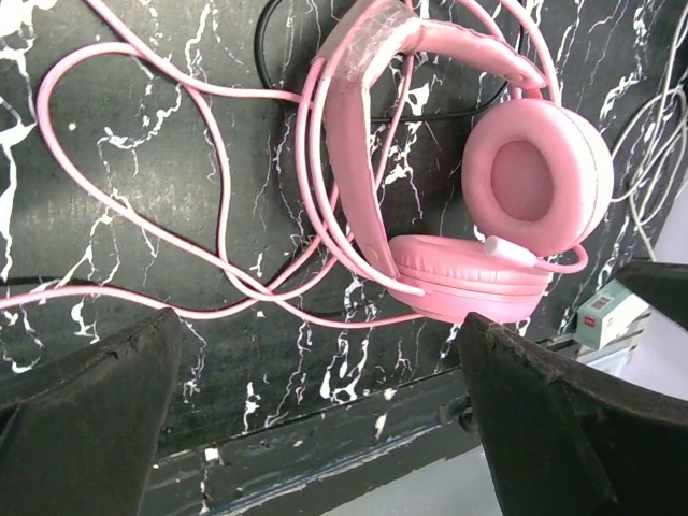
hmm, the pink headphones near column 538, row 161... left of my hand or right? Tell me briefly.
right
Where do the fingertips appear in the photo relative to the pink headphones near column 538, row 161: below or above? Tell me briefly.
The fingertips appear below the pink headphones near column 538, row 161 in the photo.
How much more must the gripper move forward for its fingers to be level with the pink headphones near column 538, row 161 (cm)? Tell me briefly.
Roughly 15.7 cm ahead of the tips.
